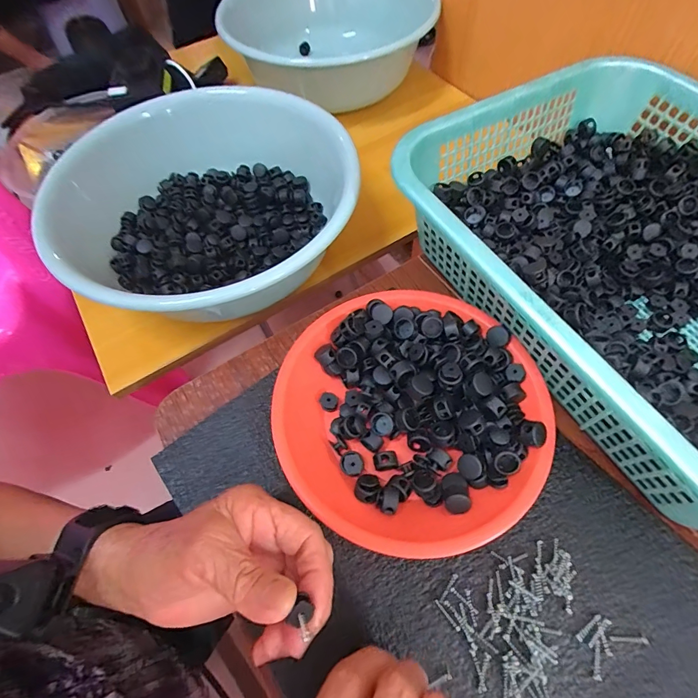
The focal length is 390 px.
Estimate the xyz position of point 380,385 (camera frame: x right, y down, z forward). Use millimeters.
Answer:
(24, 28, 302)

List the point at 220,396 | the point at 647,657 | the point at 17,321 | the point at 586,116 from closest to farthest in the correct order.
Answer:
the point at 647,657
the point at 220,396
the point at 586,116
the point at 17,321

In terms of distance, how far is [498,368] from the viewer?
0.29 meters

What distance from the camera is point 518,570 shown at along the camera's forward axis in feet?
0.83

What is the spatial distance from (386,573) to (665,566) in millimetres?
179

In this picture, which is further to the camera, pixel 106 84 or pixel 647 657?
pixel 106 84

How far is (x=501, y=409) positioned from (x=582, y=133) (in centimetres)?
33.3

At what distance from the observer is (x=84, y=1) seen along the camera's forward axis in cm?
115.8

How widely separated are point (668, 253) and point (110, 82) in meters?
0.66

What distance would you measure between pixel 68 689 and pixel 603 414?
397 millimetres

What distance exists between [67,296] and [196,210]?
0.28 meters

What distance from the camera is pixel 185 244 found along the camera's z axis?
1.381 feet

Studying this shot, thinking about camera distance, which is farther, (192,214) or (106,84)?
(106,84)

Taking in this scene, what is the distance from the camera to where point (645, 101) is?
389 mm

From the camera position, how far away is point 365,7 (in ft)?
2.04

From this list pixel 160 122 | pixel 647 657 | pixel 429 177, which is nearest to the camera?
pixel 647 657

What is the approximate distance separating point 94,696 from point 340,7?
846 mm

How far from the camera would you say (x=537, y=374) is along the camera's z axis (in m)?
0.29

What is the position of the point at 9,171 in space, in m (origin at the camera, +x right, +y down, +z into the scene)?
(-0.410, -0.215, 0.476)

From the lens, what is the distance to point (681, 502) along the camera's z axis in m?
0.24

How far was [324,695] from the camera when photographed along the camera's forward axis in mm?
183

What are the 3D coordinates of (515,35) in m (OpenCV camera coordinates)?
(0.217, -0.409, 0.514)

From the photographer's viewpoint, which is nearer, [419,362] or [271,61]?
[419,362]
